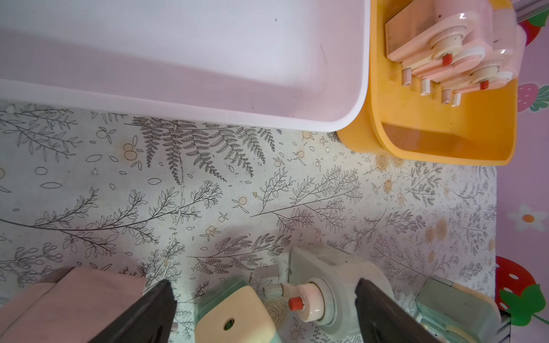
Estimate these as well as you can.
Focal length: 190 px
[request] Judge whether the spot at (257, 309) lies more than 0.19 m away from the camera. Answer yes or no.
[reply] No
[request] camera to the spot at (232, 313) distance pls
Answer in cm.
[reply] 14.3 cm
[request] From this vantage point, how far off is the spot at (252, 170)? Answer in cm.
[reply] 20.4 cm
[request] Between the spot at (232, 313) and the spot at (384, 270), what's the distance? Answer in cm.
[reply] 24.9 cm
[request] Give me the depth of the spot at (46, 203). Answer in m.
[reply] 0.141 m
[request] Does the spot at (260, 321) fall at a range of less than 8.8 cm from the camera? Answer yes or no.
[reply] No
